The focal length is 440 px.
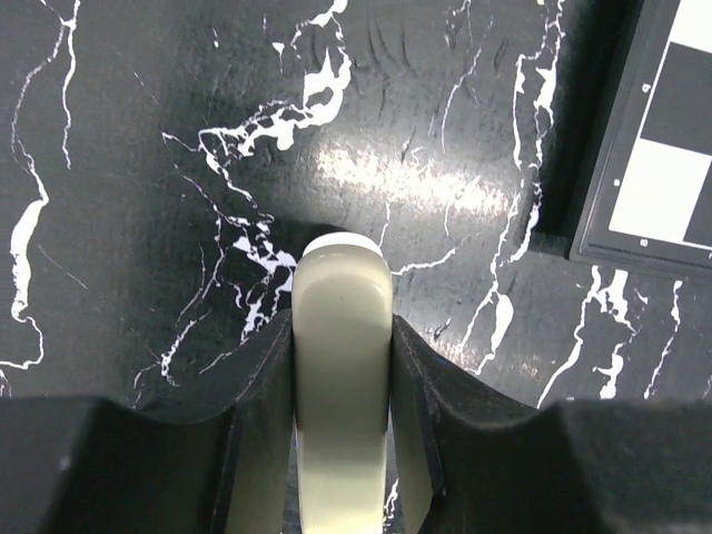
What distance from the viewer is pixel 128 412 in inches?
1.56

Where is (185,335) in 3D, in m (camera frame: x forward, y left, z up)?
(0.179, 0.067, -0.027)

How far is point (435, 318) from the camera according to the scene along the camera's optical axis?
7.65 inches

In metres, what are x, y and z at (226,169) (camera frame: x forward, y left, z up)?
(0.167, 0.047, 0.039)

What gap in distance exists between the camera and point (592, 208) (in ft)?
0.559

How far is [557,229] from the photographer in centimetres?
19.3

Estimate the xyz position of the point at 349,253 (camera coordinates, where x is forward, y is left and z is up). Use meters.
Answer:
(0.117, -0.001, 0.005)

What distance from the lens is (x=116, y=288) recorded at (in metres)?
0.171

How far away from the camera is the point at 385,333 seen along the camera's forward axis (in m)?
0.119

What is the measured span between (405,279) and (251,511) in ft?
0.407

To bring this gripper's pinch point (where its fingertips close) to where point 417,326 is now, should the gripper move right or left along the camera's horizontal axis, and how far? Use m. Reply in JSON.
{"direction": "right", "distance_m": 0.033}

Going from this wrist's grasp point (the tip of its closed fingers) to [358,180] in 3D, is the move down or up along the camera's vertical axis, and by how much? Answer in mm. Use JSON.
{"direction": "up", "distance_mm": 54}

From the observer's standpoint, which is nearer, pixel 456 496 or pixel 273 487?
pixel 456 496

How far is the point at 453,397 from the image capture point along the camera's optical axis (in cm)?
7.8

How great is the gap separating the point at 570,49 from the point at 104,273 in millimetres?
207

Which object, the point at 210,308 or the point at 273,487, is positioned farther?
the point at 210,308

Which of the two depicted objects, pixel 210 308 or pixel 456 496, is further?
pixel 210 308

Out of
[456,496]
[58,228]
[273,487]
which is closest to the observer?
[456,496]

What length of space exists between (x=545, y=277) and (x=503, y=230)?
3.2 centimetres

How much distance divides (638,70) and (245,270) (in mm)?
168

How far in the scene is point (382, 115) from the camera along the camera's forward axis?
0.171 meters

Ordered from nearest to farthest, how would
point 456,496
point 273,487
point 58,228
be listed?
point 456,496 < point 273,487 < point 58,228

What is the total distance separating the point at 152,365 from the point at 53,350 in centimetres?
3.8

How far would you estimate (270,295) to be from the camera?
181 millimetres

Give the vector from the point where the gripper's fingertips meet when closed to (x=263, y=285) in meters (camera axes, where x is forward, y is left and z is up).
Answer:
(0.030, 0.033, 0.012)

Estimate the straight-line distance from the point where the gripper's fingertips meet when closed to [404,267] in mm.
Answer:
49

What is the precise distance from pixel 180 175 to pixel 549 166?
0.496 ft
